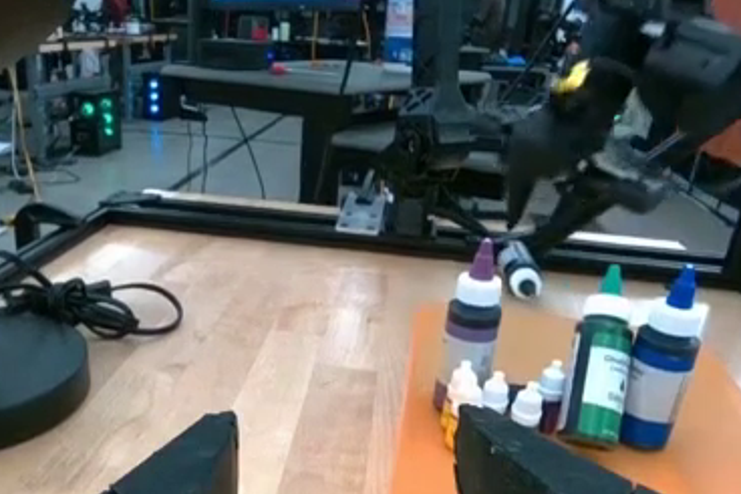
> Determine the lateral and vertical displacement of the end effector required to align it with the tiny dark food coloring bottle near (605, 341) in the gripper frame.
18.8 cm right, 9.9 cm down
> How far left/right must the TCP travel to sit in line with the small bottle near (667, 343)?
21.9 cm right
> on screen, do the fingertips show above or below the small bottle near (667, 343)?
below
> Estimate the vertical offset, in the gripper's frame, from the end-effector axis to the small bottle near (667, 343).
9.5 cm down
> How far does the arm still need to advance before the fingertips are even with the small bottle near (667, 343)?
~26.0 cm
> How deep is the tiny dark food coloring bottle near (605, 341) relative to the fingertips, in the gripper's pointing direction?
~27.3 cm
